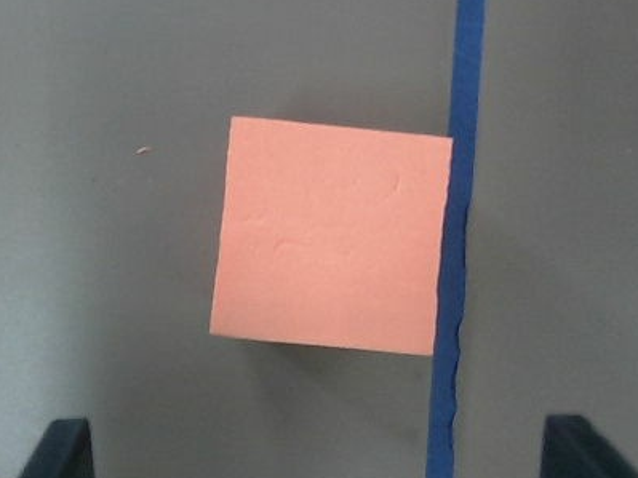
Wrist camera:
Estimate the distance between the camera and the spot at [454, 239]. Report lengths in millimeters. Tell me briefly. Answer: 268 millimetres, roughly.
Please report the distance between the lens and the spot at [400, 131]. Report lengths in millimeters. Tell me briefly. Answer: Roughly 265 millimetres from the viewpoint.
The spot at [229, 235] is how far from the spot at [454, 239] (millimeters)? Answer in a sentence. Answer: It's about 97 millimetres.
